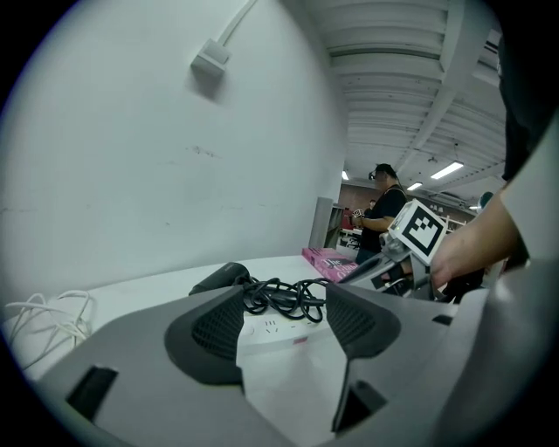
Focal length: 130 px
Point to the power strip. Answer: <271, 331>
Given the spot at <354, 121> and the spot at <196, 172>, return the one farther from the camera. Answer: the spot at <354, 121>
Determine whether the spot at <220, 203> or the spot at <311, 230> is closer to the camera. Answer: the spot at <220, 203>
